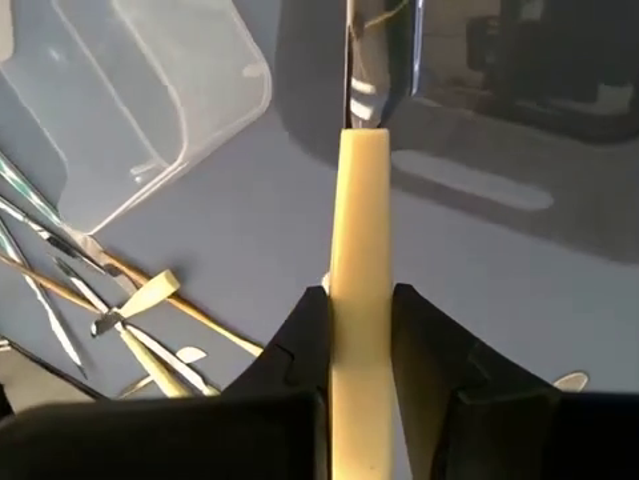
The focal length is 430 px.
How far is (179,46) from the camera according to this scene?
255mm

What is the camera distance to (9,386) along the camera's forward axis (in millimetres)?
746

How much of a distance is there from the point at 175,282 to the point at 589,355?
0.29 m

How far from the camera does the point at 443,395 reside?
6.4cm

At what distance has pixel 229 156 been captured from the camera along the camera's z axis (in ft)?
0.91

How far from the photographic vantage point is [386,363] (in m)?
0.09

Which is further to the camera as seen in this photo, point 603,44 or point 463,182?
point 463,182

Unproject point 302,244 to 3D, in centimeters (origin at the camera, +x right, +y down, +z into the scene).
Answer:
(-1.1, 0.3, 28.2)

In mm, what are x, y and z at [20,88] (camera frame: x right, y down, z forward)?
(-243, -123, 342)

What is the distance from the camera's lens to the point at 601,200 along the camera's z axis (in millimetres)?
190

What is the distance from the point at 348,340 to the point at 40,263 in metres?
0.49

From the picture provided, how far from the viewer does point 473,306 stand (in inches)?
9.61

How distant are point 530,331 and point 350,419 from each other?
18.1 cm

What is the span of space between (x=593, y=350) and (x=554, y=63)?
145 millimetres

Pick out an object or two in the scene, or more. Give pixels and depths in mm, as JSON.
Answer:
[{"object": "yellow-handled knife", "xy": [360, 332], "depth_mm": 95}]

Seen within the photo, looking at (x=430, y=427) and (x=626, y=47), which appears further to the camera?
(x=626, y=47)

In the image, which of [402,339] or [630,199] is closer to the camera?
[402,339]

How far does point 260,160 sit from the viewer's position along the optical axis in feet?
0.87
